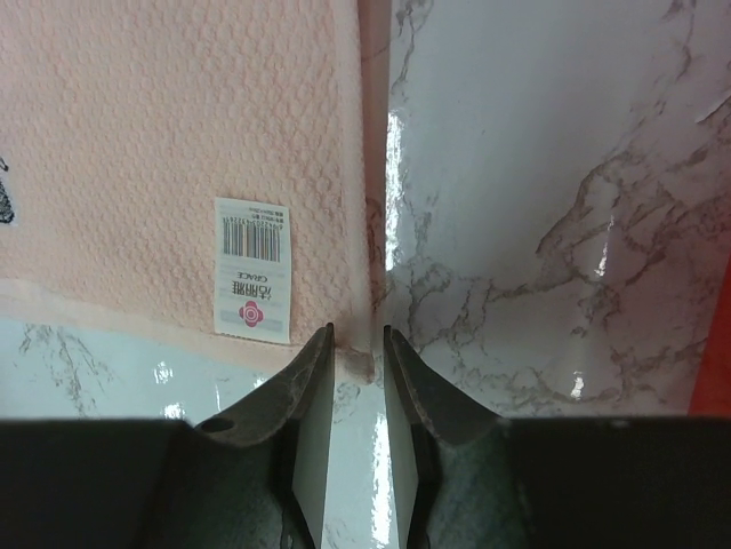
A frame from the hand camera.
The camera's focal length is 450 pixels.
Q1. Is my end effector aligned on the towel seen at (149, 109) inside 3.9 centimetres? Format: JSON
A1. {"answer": false}

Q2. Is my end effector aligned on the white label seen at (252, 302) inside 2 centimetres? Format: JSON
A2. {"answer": false}

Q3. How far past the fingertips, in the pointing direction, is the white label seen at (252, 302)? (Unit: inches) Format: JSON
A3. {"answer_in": 0.8}

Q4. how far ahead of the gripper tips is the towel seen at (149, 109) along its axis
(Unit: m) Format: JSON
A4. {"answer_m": 0.067}

